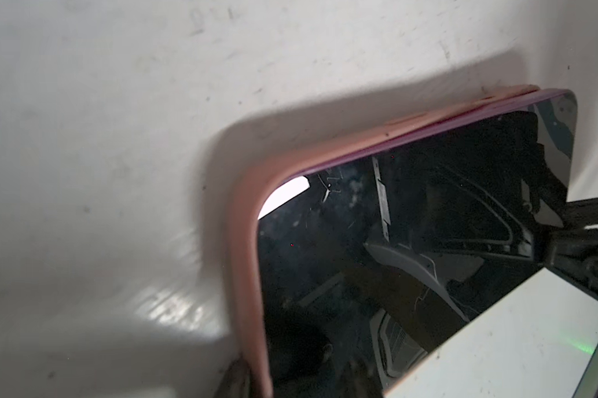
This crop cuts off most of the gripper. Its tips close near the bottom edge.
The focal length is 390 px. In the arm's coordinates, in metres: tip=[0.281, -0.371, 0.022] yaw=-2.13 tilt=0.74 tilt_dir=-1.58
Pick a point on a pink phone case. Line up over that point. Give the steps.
Pink phone case: at (245, 272)
Where the gripper would land: (292, 378)
Error right in the image ≈ -0.011 m
Error up in the image ≈ 0.027 m
Image right, in the arm's axes = (cos(yaw), sin(yaw)) = (cos(-2.13), sin(-2.13)) = (-0.531, -0.848)
Image up, in the arm's axes = (-sin(yaw), cos(yaw)) = (0.848, -0.531)
Move = error right × image right + error up × image up = -0.011 × (-0.531, -0.848) + 0.027 × (0.848, -0.531) = (0.029, -0.005) m
Target = tip + move = (0.281, -0.371) + (0.029, -0.005) = (0.310, -0.376) m
Distance to move = √(0.029² + (-0.005)²) = 0.029 m
Lined up before moving (within 0.02 m)? 0.029 ≥ 0.02, so no
